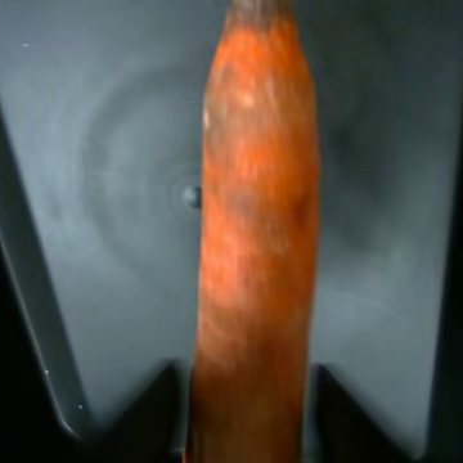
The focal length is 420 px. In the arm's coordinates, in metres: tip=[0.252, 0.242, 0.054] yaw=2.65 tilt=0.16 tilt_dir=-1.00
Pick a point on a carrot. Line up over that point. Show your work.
Carrot: at (256, 378)
Going straight down, the gripper lands at: (244, 380)
Error right in the picture ≈ 0.005 m
Error up in the picture ≈ 0.015 m
Picture right, in the arm's axes = (cos(yaw), sin(yaw)) = (cos(2.65), sin(2.65)) = (-0.882, 0.472)
Picture up, in the arm's axes = (-sin(yaw), cos(yaw)) = (-0.472, -0.882)
Move = error right * picture right + error up * picture up = 0.005 * (-0.882, 0.472) + 0.015 * (-0.472, -0.882) = (-0.011, -0.011) m
New position = tip + move = (0.252, 0.242) + (-0.011, -0.011) = (0.241, 0.231) m
Length of the move = sqrt((-0.011)^2 + (-0.011)^2) = 0.016 m
Lined up already (within 0.02 m)? 0.016 < 0.02, so yes
